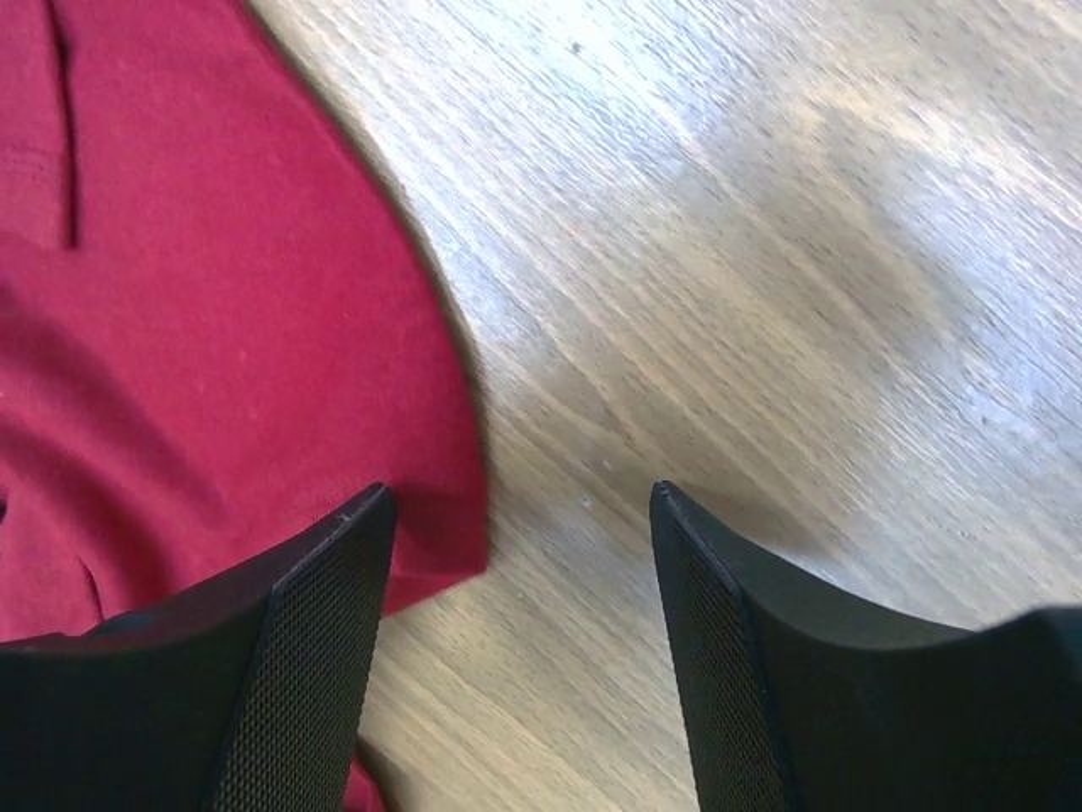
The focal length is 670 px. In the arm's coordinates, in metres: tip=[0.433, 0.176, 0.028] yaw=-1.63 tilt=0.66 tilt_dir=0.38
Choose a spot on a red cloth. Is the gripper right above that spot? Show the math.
Red cloth: at (227, 354)
Going straight down, the gripper lands at: (535, 478)
Error right in the picture ~ -0.086 m
Error up in the picture ~ 0.027 m
Picture right, in the arm's axes = (cos(yaw), sin(yaw)) = (cos(-1.63), sin(-1.63)) = (-0.059, -0.998)
Picture up, in the arm's axes = (-sin(yaw), cos(yaw)) = (0.998, -0.059)
Move = error right * picture right + error up * picture up = -0.086 * (-0.059, -0.998) + 0.027 * (0.998, -0.059) = (0.032, 0.084) m
Target = tip + move = (0.433, 0.176) + (0.032, 0.084) = (0.465, 0.260) m
Length of the move = sqrt(0.032**2 + 0.084**2) = 0.090 m
Lined up (within 0.02 m)? 0.090 >= 0.02, so no
